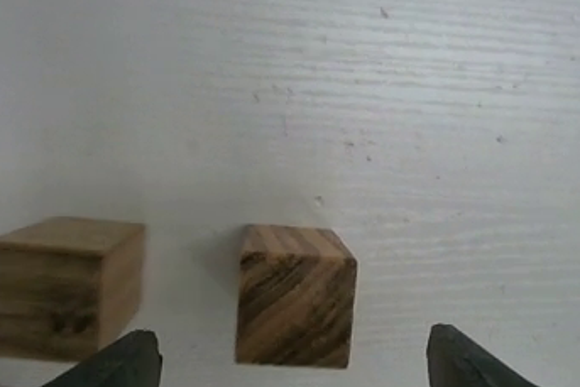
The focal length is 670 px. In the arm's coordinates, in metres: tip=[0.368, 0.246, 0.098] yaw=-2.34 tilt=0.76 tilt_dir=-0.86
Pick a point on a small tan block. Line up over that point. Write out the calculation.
Small tan block: at (300, 274)
Spot straight below the gripper: (289, 321)
Error right in the image ≈ 0.003 m
Error up in the image ≈ 0.011 m
Image right, in the arm's axes = (cos(yaw), sin(yaw)) = (cos(-2.34), sin(-2.34)) = (-0.696, -0.718)
Image up, in the arm's axes = (-sin(yaw), cos(yaw)) = (0.718, -0.696)
Move = error right × image right + error up × image up = 0.003 × (-0.696, -0.718) + 0.011 × (0.718, -0.696) = (0.006, -0.010) m
Target = tip + move = (0.368, 0.246) + (0.006, -0.010) = (0.374, 0.236) m
Length of the move = √(0.006² + (-0.010)²) = 0.012 m
Lined up to begin with (within 0.02 m)? 0.012 < 0.02, so yes
